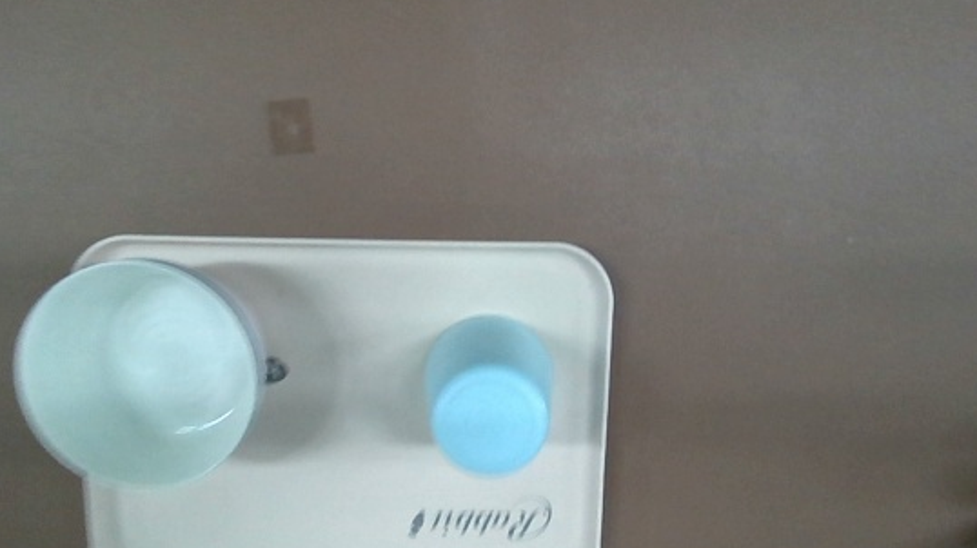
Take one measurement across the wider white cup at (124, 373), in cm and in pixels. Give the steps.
Real size ≈ 12.4 cm
Edges: (15, 373), (264, 373)
Size in pixels = 264 − 15 = 249 px
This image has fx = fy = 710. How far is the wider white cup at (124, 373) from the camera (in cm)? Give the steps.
Distance = focal length × real size / size in pixels = 710 × 12.4 / 249 = 35.4 cm
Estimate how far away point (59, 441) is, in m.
0.360
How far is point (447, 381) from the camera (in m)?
0.339
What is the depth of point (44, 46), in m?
0.377
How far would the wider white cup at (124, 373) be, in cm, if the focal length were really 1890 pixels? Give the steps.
Distance = focal length × real size / size in pixels = 1890 × 12.4 / 249 = 94.1 cm
